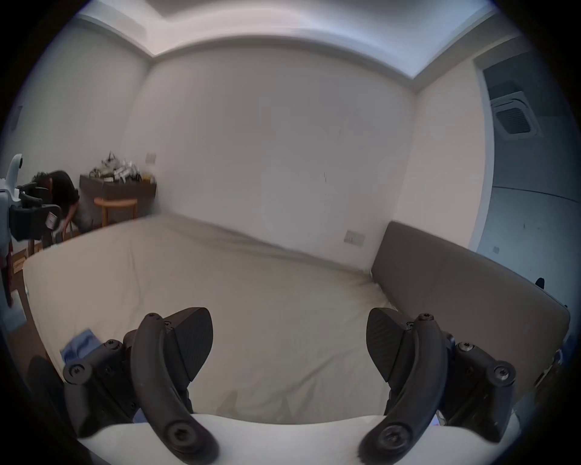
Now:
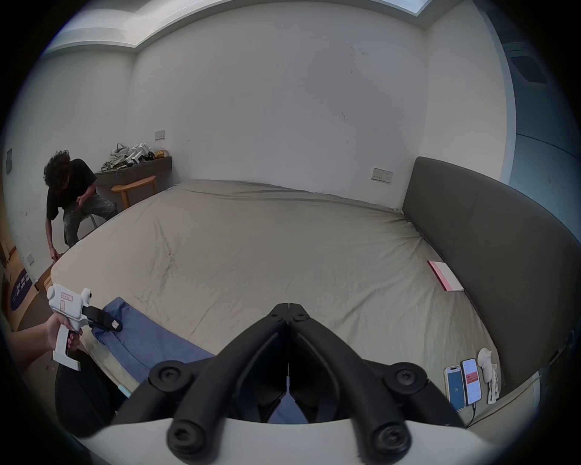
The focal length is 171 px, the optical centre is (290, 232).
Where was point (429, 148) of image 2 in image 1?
[403, 214]
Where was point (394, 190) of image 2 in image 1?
[365, 252]
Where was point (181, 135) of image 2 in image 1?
[170, 165]
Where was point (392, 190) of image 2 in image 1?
[363, 252]
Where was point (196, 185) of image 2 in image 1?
[174, 221]
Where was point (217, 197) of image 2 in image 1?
[192, 240]
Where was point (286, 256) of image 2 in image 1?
[251, 317]
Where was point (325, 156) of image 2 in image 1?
[302, 215]
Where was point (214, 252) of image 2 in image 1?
[182, 302]
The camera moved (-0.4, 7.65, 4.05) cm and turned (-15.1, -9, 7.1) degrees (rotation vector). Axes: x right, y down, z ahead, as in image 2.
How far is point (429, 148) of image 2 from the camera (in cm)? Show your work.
Match in image 1: (403, 214)
Lens distortion: too large to triangulate
Estimated depth ~ 91.7 cm
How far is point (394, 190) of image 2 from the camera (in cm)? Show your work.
Match in image 1: (365, 252)
Lens distortion: too large to triangulate
Estimated depth ~ 124.1 cm
